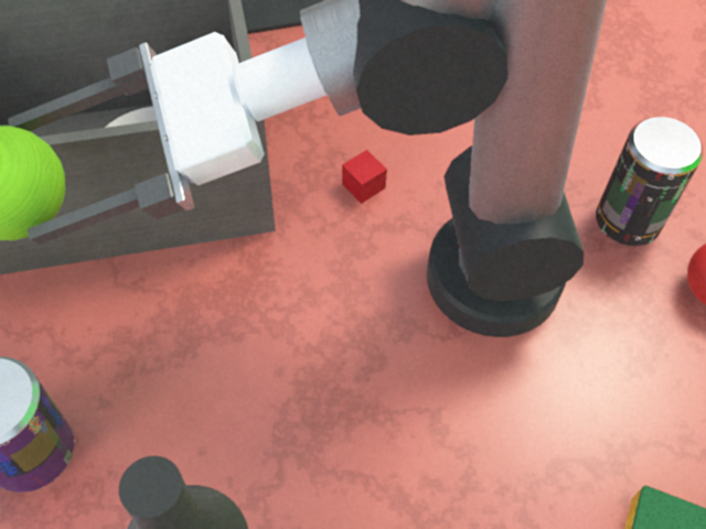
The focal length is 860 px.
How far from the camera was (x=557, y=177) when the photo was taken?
25.39 inches

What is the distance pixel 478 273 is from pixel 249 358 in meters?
0.222

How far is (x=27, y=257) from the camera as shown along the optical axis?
804 mm

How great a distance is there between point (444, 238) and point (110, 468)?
1.181ft

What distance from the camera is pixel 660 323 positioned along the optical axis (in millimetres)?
803

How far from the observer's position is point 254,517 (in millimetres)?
699

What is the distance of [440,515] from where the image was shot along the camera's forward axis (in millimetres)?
703

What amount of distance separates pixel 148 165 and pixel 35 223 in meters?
0.150

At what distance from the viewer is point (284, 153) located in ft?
2.966

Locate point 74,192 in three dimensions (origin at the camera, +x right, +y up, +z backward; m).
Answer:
(-0.241, 0.062, -0.740)

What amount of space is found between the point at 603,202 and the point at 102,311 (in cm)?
49.0

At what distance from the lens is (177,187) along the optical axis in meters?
0.575

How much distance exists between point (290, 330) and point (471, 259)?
0.624ft

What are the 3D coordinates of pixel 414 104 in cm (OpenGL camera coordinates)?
(4.0, 10.5, -56.0)

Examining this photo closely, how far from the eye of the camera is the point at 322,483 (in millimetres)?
715

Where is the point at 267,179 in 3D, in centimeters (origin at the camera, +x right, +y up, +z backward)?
(-7.8, 7.8, -77.9)

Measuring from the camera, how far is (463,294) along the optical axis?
775mm
